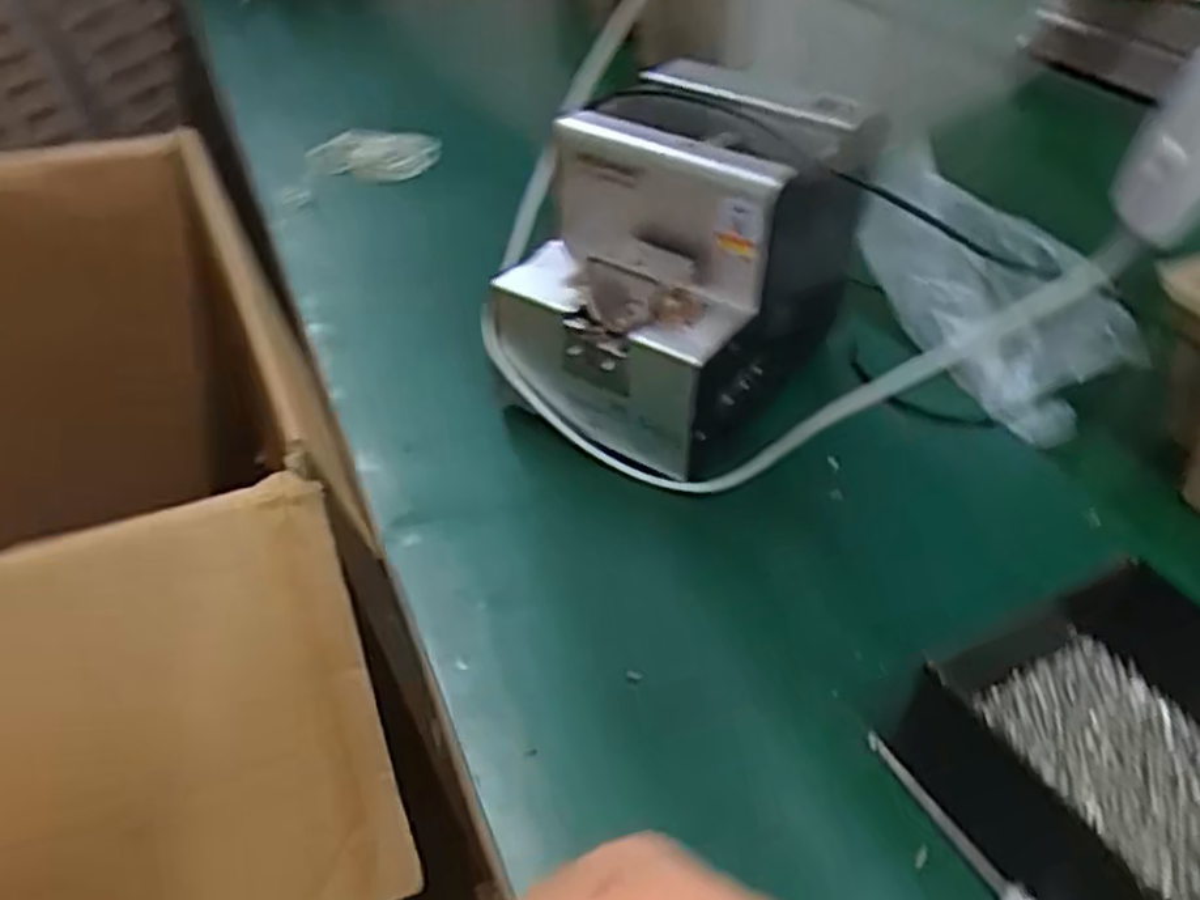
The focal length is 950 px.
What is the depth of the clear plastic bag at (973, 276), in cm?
52.1
